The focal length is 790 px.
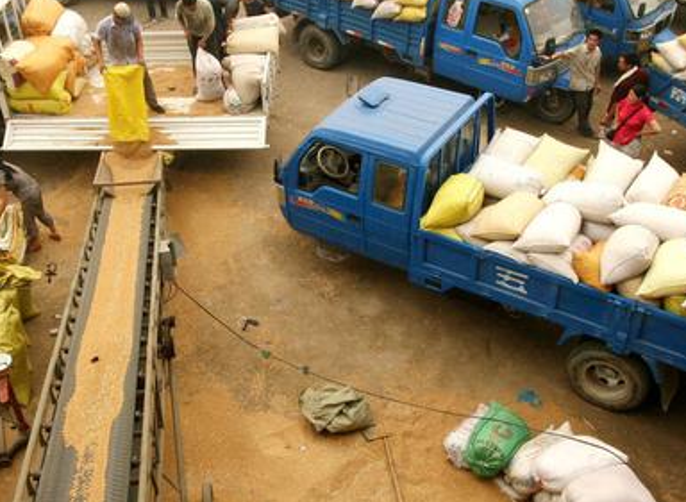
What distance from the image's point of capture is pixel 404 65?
11.8m

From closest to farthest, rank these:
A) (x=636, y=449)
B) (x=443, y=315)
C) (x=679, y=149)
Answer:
1. (x=636, y=449)
2. (x=443, y=315)
3. (x=679, y=149)

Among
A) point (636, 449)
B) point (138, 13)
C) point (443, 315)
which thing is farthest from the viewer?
point (138, 13)

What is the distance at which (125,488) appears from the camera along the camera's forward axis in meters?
4.80

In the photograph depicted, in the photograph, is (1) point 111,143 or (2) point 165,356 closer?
(2) point 165,356

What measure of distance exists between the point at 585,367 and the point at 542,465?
1.42m

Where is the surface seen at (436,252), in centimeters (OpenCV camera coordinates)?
(84, 2, 714)

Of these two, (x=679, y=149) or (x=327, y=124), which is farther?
(x=679, y=149)

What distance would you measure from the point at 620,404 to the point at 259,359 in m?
3.20

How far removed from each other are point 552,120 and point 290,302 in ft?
16.5

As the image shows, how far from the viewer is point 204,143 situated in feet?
30.0

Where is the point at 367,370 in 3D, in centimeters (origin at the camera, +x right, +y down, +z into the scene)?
(22, 110, 726)

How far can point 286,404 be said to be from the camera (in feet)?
22.7

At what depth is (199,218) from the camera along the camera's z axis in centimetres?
925

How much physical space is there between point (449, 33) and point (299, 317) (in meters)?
4.71

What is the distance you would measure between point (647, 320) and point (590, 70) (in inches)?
188

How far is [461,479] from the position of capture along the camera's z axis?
6.23m

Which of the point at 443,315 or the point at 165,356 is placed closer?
the point at 165,356

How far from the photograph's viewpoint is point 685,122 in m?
9.32

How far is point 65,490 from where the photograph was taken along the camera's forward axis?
4.81 m

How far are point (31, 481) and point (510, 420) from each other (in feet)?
11.6

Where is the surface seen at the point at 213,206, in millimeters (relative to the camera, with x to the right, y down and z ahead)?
(-1563, -538, 9491)

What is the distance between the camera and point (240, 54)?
1000 centimetres
